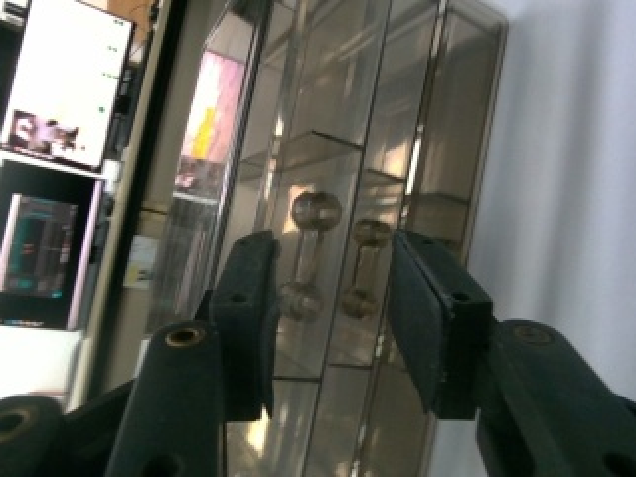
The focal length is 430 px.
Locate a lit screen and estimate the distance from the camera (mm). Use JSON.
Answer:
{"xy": [70, 80], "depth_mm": 1278}

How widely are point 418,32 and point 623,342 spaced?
125mm

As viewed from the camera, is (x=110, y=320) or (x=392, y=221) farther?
(x=110, y=320)

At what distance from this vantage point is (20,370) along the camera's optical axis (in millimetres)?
2733

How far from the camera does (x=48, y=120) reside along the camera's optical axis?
4.214 ft

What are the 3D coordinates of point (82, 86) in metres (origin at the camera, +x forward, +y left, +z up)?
(1.292, 0.731, 0.473)

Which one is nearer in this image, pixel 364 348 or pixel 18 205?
pixel 364 348

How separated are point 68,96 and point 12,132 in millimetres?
201

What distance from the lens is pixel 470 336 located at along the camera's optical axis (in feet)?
0.248

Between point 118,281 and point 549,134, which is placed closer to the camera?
point 549,134

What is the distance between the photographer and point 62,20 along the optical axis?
124.1 centimetres

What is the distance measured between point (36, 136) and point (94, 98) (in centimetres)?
21.3

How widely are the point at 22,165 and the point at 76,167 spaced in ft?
0.579

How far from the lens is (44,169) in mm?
1354

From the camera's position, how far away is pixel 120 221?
1.179 m

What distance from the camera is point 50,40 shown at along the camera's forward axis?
48.87 inches

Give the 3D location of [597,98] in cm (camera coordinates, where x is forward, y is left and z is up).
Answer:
(15.0, -9.4, 4.7)

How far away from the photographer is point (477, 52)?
18.0 cm
